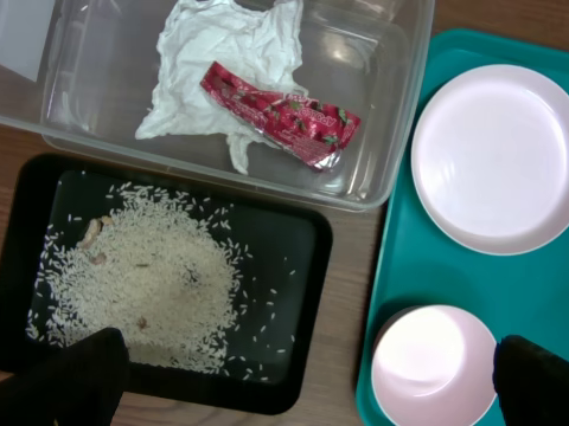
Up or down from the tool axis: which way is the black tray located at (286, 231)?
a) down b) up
a)

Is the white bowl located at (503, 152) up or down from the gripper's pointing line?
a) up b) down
b)

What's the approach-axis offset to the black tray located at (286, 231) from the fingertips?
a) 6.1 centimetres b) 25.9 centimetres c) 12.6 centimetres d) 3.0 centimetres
b)

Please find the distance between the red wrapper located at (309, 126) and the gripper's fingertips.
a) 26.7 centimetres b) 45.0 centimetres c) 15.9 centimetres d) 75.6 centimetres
a)

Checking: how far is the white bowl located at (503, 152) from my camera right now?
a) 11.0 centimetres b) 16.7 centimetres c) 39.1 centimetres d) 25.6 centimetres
c)

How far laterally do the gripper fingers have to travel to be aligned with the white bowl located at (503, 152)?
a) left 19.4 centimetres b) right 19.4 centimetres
b)

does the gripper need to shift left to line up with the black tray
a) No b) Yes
b)

